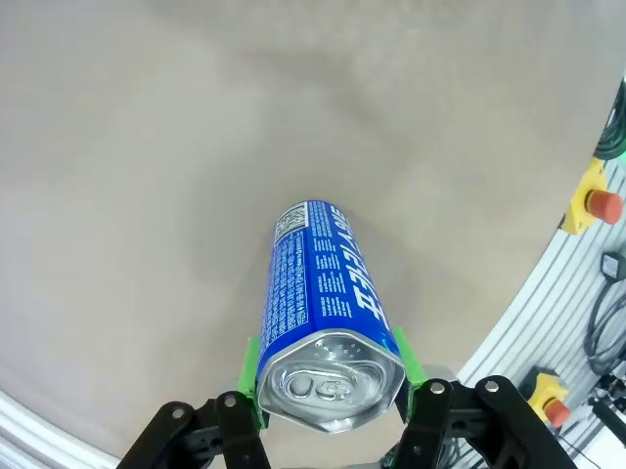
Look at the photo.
[INFO] direct distance the spot at pixel [201, 245]–the can at [329, 293]: 129 millimetres
[INFO] the can at [329, 293] camera depth: 131 millimetres
[INFO] the spot at pixel [518, 263]–the spot at pixel [174, 260] distance: 266 millimetres
[INFO] range to the spot at pixel [518, 263]: 260 millimetres
[INFO] the spot at pixel [151, 257] range from camera: 229 millimetres
[INFO] the spot at pixel [174, 260] z-depth: 231 millimetres
